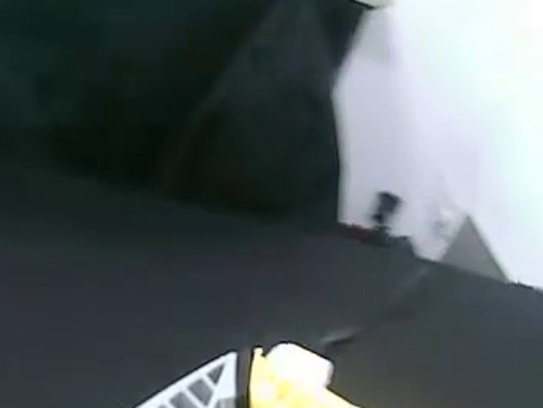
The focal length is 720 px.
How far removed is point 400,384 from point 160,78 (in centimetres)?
23.9

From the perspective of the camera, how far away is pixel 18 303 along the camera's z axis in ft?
1.138

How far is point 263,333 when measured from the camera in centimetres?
38.6

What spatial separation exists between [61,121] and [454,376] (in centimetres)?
29.0

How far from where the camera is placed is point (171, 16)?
0.443 metres

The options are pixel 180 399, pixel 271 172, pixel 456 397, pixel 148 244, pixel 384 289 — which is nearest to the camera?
pixel 180 399

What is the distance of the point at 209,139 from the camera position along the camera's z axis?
1.606 feet

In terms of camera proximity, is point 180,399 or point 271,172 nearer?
point 180,399

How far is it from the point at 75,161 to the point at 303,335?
0.198 meters

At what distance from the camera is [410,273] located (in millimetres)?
495

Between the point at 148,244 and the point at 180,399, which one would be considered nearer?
the point at 180,399

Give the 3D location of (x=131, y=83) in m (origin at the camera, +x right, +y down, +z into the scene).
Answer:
(-0.089, -0.076, 0.465)

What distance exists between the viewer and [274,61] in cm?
47.5

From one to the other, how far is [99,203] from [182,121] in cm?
8.0

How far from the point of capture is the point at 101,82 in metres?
0.461

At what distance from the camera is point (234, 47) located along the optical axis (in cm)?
46.4

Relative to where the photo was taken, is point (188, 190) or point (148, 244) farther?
point (188, 190)

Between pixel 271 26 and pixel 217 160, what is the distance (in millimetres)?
96

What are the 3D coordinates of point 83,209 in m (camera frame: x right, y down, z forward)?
(-0.112, 0.003, 0.435)

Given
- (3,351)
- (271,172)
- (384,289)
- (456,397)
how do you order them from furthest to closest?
(271,172)
(384,289)
(456,397)
(3,351)

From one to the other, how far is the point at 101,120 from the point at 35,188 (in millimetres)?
65

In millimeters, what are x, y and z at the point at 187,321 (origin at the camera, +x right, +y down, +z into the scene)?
(-44, 61, 376)

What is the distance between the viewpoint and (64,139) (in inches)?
18.73
